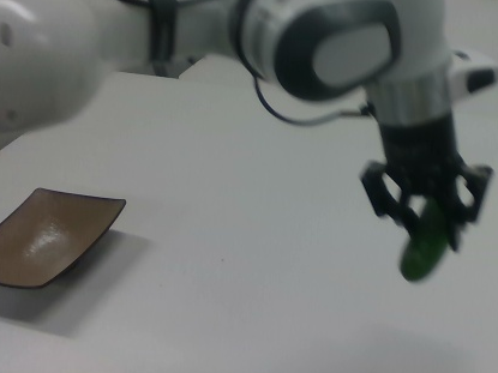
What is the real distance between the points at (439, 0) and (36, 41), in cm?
33.1
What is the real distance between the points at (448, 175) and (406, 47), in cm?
15.6
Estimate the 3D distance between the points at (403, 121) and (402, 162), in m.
0.05
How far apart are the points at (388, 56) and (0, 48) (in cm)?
29.1
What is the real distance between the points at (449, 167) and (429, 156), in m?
0.04
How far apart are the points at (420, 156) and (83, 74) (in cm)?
32.0
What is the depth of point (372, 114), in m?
0.68
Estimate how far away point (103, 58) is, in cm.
53.3
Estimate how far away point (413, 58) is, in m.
0.64
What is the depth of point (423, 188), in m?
0.74
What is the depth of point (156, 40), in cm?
62.5
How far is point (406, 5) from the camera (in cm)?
60.9
